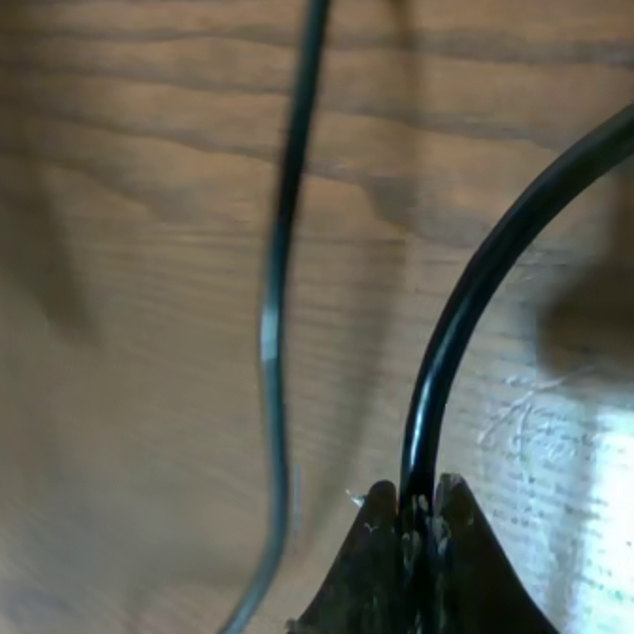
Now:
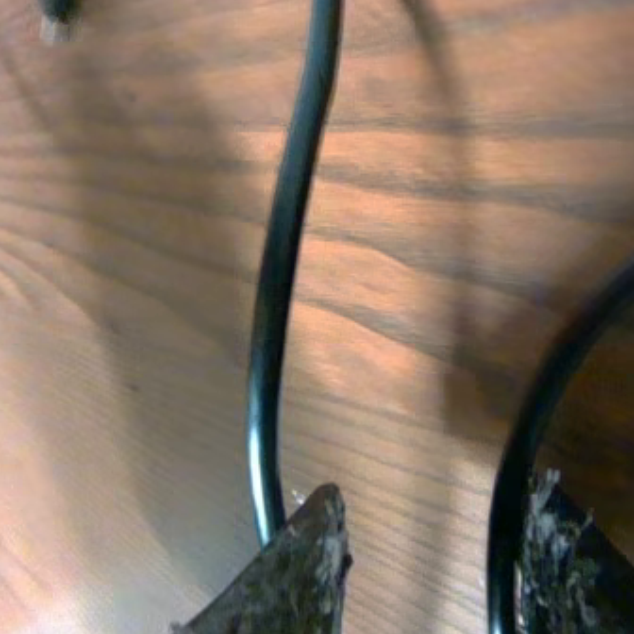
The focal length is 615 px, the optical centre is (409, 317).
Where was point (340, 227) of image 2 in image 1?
[258, 80]
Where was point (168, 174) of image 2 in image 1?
[93, 47]
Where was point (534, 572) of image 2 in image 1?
on the gripper
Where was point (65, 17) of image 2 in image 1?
out of view
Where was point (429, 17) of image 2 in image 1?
out of view
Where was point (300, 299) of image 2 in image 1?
[222, 148]
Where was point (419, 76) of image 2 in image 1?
out of view
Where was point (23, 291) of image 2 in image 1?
out of view
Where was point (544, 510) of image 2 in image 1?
on the gripper
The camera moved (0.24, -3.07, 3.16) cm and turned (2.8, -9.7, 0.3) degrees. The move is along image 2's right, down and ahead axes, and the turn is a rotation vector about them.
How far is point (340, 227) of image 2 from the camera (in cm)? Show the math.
Match in image 1: (258, 80)
Lens distortion: small
Corrected for the turn = (258, 80) rotated by (-2.8, 9.7, -0.3) degrees = (366, 120)
Parallax in y = 120 - 227 = -107 px
Pixels from centre = 120 - 317 = -197 px
Depth = (focal length · move down - pixels from centre · move ahead) / parallax = (615 · (-3.07) - (-197) · 3.16) / (-107) = (-1888.05 - (-622.52)) / (-107) = -1265.53 / (-107) = 11.8 cm
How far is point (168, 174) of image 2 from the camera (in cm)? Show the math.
Match in image 1: (93, 47)
Lens distortion: small
Corrected for the turn = (93, 47) rotated by (-2.8, 9.7, -0.3) degrees = (219, 100)
Parallax in y = 100 - 174 = -74 px
Pixels from centre = 100 - 317 = -217 px
Depth = (focal length · move down - pixels from centre · move ahead) / parallax = (615 · (-3.07) - (-217) · 3.16) / (-74) = (-1888.05 - (-685.72)) / (-74) = -1202.33 / (-74) = 16.2 cm
